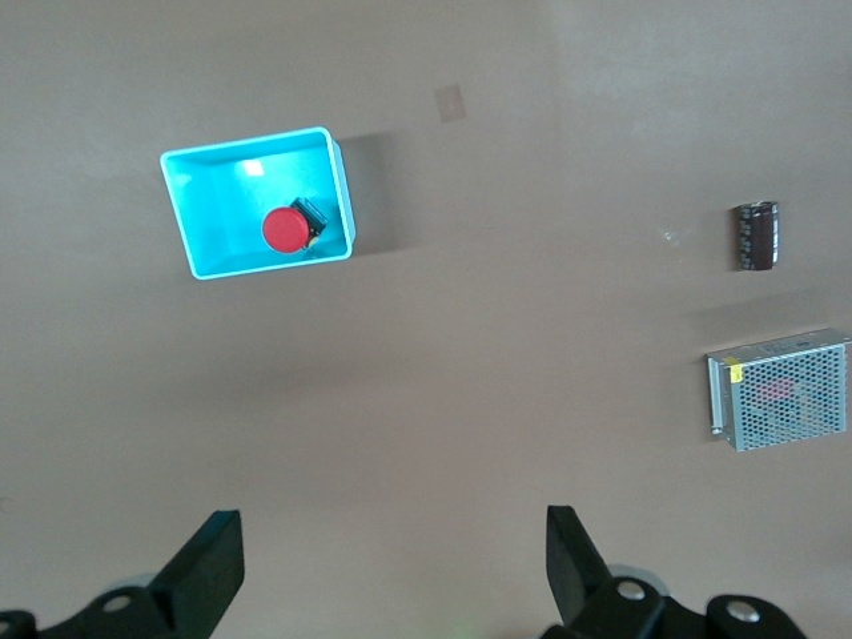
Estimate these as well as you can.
**how much to move the arm left or right and up or down so it lines up with the red button
A: left: 11.0 cm and down: 12.1 cm
B: right: 11.0 cm and up: 12.1 cm
C: left: 11.0 cm and up: 12.1 cm
D: right: 11.0 cm and down: 12.1 cm**
C: left: 11.0 cm and up: 12.1 cm

**How far forward must the end effector still travel before its fingertips come level with the red button?
A: 14.4 cm
B: 27.5 cm
C: 7.6 cm
D: 4.0 cm**
B: 27.5 cm

